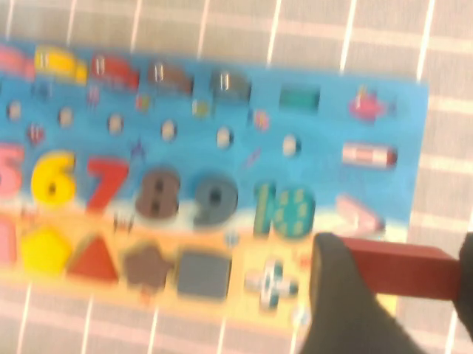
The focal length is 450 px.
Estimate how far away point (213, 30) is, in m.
0.314
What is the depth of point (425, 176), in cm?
29.2
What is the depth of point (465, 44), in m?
0.289
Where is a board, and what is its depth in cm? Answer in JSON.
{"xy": [251, 168], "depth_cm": 30.6}
